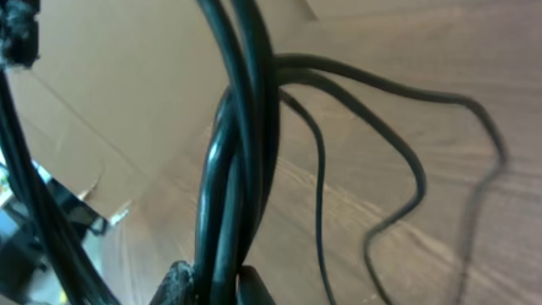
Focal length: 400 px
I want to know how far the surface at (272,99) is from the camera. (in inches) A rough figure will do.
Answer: 4
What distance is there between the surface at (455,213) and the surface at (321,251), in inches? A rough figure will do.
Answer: 6
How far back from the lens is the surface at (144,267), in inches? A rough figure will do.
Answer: 30
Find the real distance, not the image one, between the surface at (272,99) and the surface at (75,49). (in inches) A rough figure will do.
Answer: 36
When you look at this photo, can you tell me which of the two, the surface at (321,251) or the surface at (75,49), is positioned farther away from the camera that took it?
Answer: surface at (75,49)
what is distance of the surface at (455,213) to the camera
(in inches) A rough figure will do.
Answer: 17
